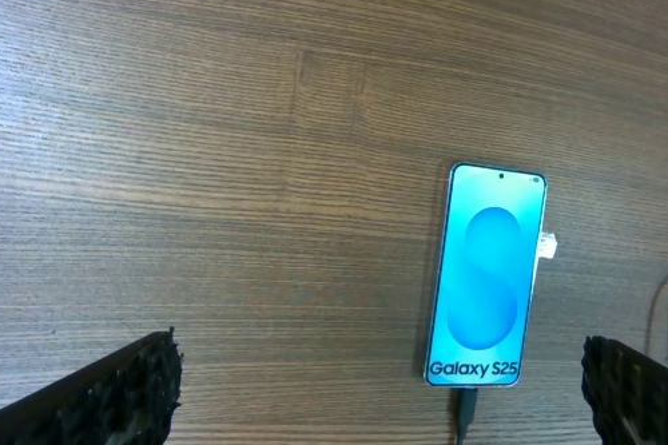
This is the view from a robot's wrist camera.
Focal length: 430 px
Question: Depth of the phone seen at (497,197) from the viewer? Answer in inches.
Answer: 11.0 inches

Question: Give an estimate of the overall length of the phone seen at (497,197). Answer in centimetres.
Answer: 14.4 centimetres

